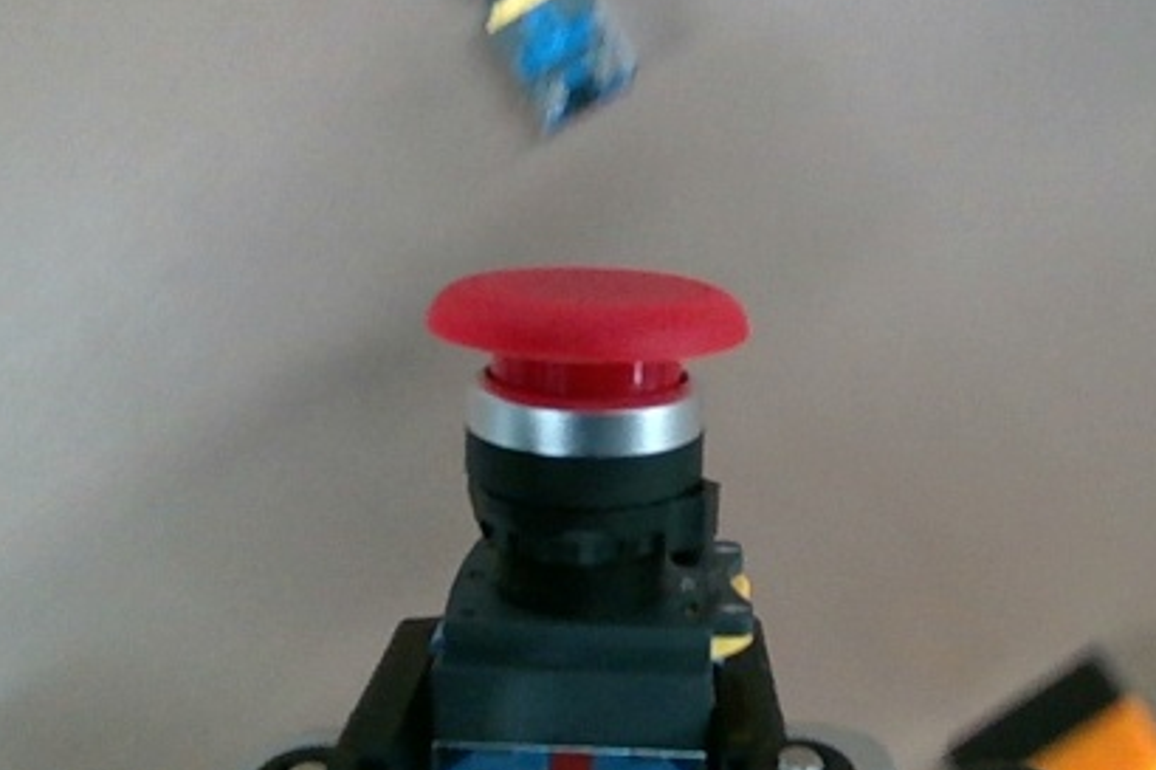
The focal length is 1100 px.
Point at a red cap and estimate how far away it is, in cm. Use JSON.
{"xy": [582, 339], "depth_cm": 13.0}
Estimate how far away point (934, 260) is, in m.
0.365
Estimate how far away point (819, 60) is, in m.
0.346
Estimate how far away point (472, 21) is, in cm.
34.4
